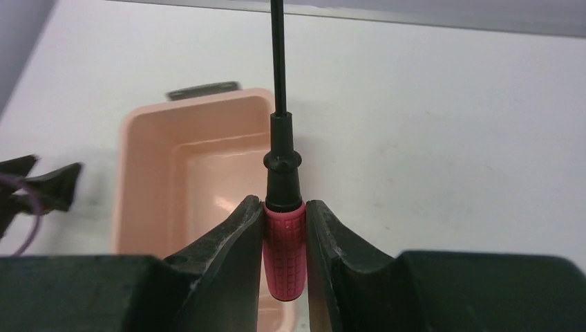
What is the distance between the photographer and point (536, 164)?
436 mm

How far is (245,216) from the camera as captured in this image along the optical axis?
110mm

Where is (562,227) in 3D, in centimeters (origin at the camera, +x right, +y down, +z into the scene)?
(37.5, 8.6, 40.8)

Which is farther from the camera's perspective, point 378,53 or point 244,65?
point 244,65

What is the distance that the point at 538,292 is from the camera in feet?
0.102

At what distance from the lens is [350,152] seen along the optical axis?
484mm

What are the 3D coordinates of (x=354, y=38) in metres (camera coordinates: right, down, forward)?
(0.115, -0.231, 0.542)

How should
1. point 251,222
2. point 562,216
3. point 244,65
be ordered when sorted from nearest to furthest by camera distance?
1. point 251,222
2. point 562,216
3. point 244,65

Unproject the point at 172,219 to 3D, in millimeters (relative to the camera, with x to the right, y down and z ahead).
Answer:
(-179, 82, 453)

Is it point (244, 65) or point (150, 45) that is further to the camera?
point (150, 45)

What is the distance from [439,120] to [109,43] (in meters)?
0.669

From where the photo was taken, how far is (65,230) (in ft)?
1.714

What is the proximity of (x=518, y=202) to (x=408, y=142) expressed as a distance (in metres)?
0.174

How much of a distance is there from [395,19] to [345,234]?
1.833 feet

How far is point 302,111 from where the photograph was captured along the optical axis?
51.7cm

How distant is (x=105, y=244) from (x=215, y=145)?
25.4 cm

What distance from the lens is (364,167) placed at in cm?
47.4

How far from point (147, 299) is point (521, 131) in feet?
1.839

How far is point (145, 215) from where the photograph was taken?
0.399m

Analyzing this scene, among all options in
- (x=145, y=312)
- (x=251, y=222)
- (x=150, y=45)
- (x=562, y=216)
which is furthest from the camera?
(x=150, y=45)

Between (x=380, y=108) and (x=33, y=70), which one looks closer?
(x=380, y=108)

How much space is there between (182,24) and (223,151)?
0.310 meters

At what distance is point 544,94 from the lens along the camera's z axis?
1.514 feet
